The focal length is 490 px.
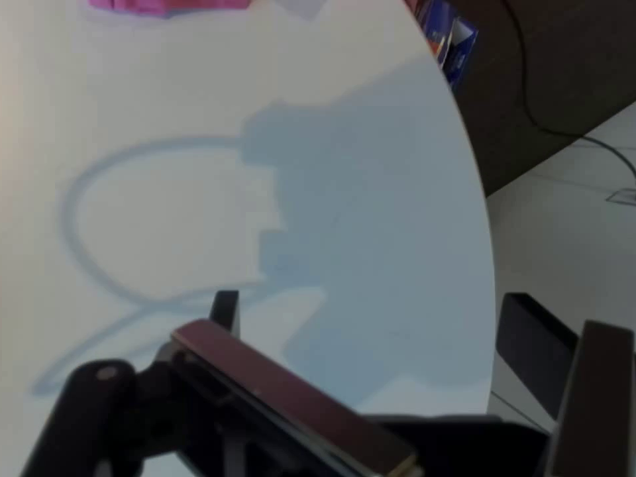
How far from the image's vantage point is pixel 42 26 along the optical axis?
268mm

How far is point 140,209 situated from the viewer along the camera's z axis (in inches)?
12.33

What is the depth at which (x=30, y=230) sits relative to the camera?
0.954 feet

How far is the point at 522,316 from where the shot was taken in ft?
0.503

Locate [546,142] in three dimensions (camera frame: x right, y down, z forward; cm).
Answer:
(73.4, -31.0, 164.0)

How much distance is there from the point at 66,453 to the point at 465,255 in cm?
38.6

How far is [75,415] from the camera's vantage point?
0.085 m

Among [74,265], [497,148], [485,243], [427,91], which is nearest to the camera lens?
[74,265]

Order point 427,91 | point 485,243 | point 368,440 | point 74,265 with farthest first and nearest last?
point 485,243, point 427,91, point 74,265, point 368,440

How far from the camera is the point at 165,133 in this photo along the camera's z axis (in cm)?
30.8

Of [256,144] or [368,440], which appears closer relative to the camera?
[368,440]

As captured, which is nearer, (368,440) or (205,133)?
(368,440)

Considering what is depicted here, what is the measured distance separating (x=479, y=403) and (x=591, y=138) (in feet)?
4.846

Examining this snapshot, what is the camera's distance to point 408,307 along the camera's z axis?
0.416 metres

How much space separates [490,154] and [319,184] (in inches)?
53.16

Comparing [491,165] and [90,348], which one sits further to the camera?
[491,165]

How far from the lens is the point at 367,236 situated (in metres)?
0.383

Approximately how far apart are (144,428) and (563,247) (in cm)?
145.9

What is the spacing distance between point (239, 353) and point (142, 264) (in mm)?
240

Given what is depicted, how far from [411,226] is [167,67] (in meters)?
0.218

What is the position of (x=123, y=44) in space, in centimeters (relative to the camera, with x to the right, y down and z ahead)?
(-11.7, -11.8, 28.6)

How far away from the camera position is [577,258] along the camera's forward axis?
1337 millimetres

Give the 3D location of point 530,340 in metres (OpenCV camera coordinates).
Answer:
(0.062, 0.030, 0.149)
